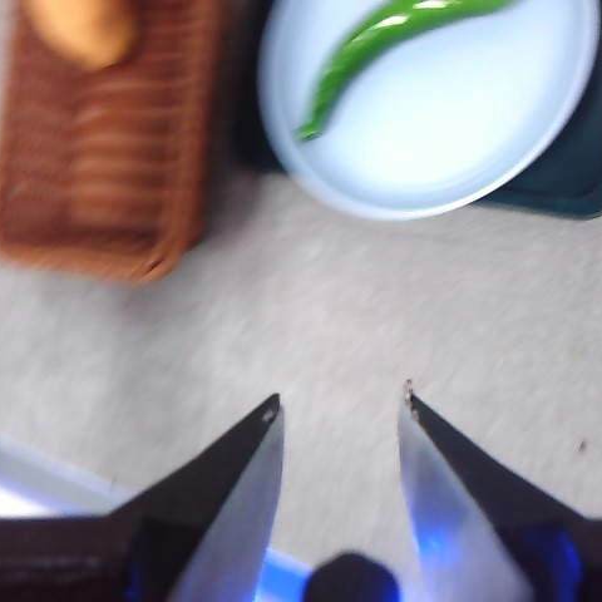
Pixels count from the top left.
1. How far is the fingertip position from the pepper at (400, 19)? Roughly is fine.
29 cm.
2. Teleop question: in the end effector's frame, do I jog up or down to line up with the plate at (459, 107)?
Up.
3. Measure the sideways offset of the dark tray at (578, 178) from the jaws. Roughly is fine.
13 cm right.
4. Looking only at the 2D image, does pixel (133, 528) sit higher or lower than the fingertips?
Lower.
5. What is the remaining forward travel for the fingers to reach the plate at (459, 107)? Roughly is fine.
26 cm.
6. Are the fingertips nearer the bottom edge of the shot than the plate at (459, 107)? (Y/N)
Y.
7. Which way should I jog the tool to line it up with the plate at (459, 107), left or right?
Right.
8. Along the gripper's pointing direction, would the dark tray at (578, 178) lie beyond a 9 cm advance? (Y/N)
Y.
